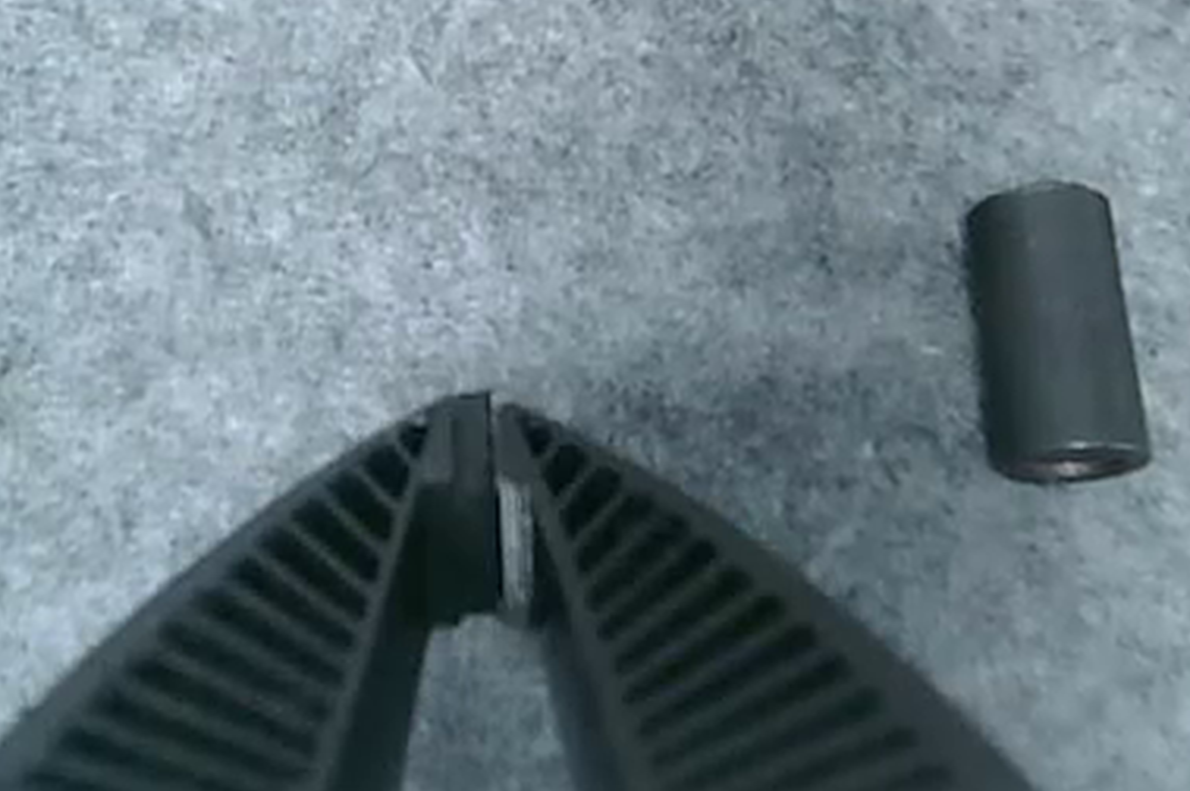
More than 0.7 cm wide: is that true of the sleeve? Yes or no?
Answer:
yes
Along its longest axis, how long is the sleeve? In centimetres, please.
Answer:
3.7 cm
